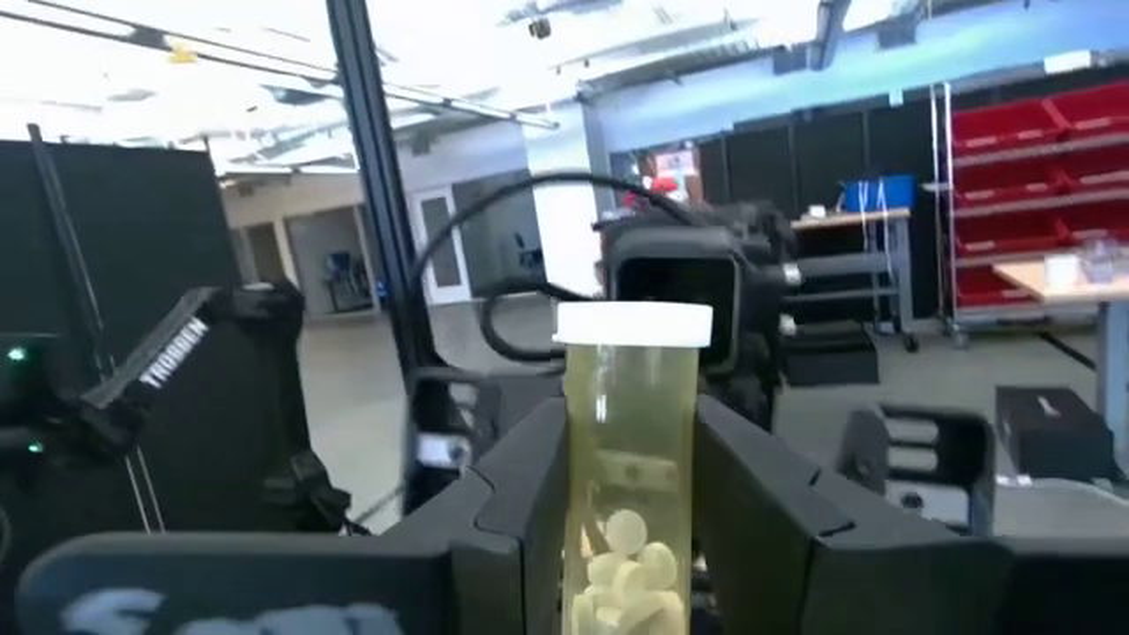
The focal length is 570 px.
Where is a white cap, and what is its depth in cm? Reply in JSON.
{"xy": [664, 325], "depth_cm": 9.4}
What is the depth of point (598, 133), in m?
5.298
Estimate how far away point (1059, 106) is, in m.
3.460
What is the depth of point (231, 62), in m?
3.146
